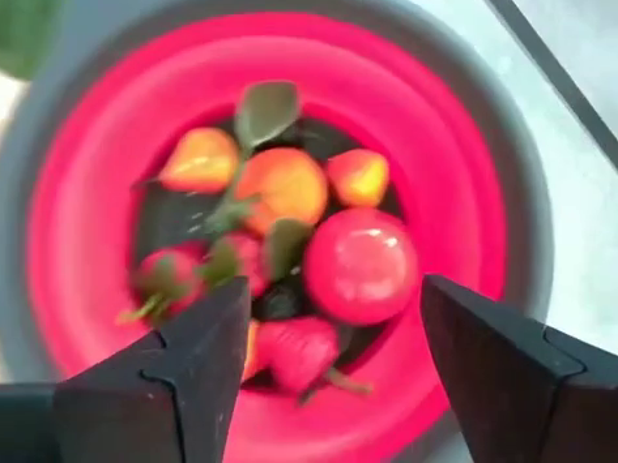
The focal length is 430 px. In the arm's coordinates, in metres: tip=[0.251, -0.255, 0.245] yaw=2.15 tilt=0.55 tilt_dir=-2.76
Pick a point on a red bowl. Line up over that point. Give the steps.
Red bowl: pixel (373, 91)
Where the gripper would land: (302, 300)
Offset right in the image ≈ 0.029 m
Offset up in the image ≈ 0.094 m
Image right, in the arm's axes = (cos(yaw), sin(yaw)) = (cos(2.15), sin(2.15)) = (-0.547, 0.837)
Image up, in the arm's axes = (-sin(yaw), cos(yaw)) = (-0.837, -0.547)
Move = offset right * image right + offset up * image up = 0.029 * (-0.547, 0.837) + 0.094 * (-0.837, -0.547) = (-0.095, -0.027) m
New position = tip + move = (0.251, -0.255) + (-0.095, -0.027) = (0.156, -0.282) m
Length of the move = sqrt((-0.095)^2 + (-0.027)^2) = 0.099 m
Lined up already (within 0.02 m)? 0.099 >= 0.02, so no
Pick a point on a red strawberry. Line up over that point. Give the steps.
Red strawberry: pixel (297, 341)
Where the gripper would land: (302, 300)
Offset right in the image ≈ -0.003 m
Offset up in the image ≈ -0.018 m
Image right, in the arm's axes = (cos(yaw), sin(yaw)) = (cos(2.15), sin(2.15)) = (-0.547, 0.837)
Image up, in the arm's axes = (-sin(yaw), cos(yaw)) = (-0.837, -0.547)
Move = offset right * image right + offset up * image up = -0.003 * (-0.547, 0.837) + (-0.018) * (-0.837, -0.547) = (0.017, 0.007) m
New position = tip + move = (0.251, -0.255) + (0.017, 0.007) = (0.268, -0.248) m
Length of the move = sqrt(0.017^2 + 0.007^2) = 0.018 m
Lined up already (within 0.02 m)? 0.018 < 0.02, so yes
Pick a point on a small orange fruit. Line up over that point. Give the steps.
Small orange fruit: pixel (200, 167)
Where the gripper would land: (302, 300)
Offset right in the image ≈ -0.049 m
Offset up in the image ≈ 0.059 m
Image right, in the arm's axes = (cos(yaw), sin(yaw)) = (cos(2.15), sin(2.15)) = (-0.547, 0.837)
Image up, in the arm's axes = (-sin(yaw), cos(yaw)) = (-0.837, -0.547)
Move = offset right * image right + offset up * image up = -0.049 * (-0.547, 0.837) + 0.059 * (-0.837, -0.547) = (-0.023, -0.073) m
New position = tip + move = (0.251, -0.255) + (-0.023, -0.073) = (0.228, -0.328) m
Length of the move = sqrt((-0.023)^2 + (-0.073)^2) = 0.077 m
Lined up already (within 0.02 m)? 0.077 >= 0.02, so no
